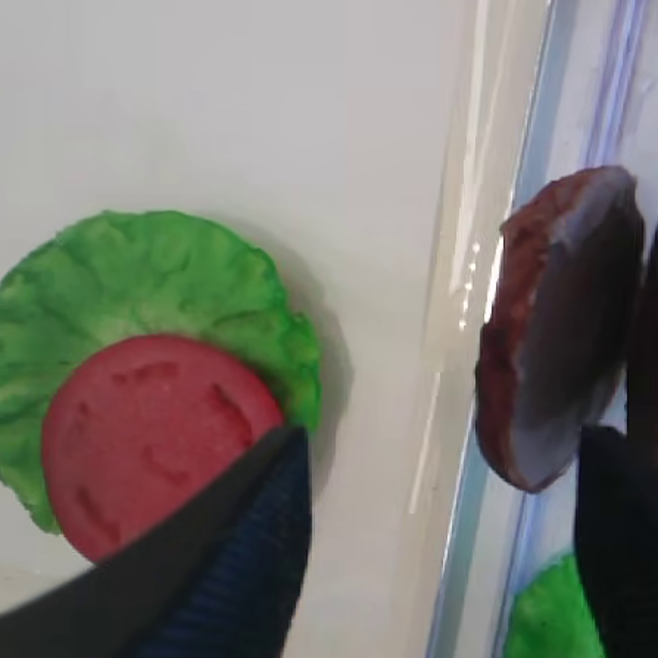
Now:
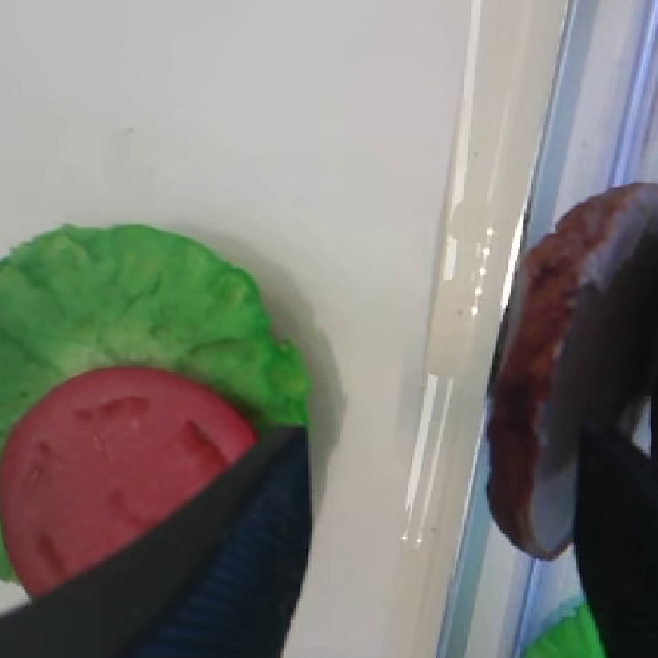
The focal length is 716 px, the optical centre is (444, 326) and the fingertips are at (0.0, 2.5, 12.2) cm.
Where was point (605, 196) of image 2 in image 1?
[576, 176]
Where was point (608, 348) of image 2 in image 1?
[581, 307]
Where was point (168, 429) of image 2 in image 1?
[195, 391]
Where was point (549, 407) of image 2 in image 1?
[526, 346]
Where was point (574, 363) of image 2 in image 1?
[548, 312]
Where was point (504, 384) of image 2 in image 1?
[488, 332]
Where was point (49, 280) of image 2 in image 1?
[89, 259]
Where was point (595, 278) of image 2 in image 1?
[564, 240]
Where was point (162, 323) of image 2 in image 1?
[190, 298]
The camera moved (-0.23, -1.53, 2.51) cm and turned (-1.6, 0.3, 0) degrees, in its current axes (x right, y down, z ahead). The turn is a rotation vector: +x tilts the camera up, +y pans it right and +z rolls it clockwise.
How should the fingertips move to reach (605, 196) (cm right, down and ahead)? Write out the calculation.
In image 1: (576, 176)
Lens distortion: small
Corrected for the turn = (576, 176) rotated by (1.6, -0.3, 0) degrees = (573, 155)
Shift in y = 155 - 196 = -41 px
Pixels from centre = 155 - 326 = -171 px
Depth = (focal length * move down - pixels from centre * move ahead) / shift = (716 * (-1.53) - (-171) * 2.51) / (-41) = (-1095.48 - (-429.21)) / (-41) = -666.27 / (-41) = 16.3 cm
Right of the camera = (x - centre x) * depth / focal length = (605 - 444) * 16.3 / 716 = 3.7 cm
Down from the camera = (y - centre y) * depth / focal length = (196 - 326) * 16.3 / 716 = -3.0 cm
Offset = (right, down, depth) - fingertips = (3.7, -3.0, 16.3) - (0.0, 2.5, 12.2) = (3.7, -5.5, 4.1) cm
Between the fingers? no
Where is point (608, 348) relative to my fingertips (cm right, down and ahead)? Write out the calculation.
In image 1: (581, 307)
Lens distortion: small
Corrected for the turn = (581, 307) rotated by (1.6, -0.3, 0) degrees = (577, 287)
Shift in y = 287 - 348 = -61 px
Pixels from centre = 287 - 326 = -39 px
Depth = (focal length * move down - pixels from centre * move ahead) / shift = (716 * (-1.53) - (-39) * 2.51) / (-61) = (-1095.48 - (-97.89)) / (-61) = -997.59 / (-61) = 16.4 cm
Right of the camera = (x - centre x) * depth / focal length = (608 - 444) * 16.4 / 716 = 3.8 cm
Down from the camera = (y - centre y) * depth / focal length = (348 - 326) * 16.4 / 716 = 0.5 cm
Offset = (right, down, depth) - fingertips = (3.8, 0.5, 16.4) - (0.0, 2.5, 12.2) = (3.8, -2.0, 4.2) cm
Between the fingers? no
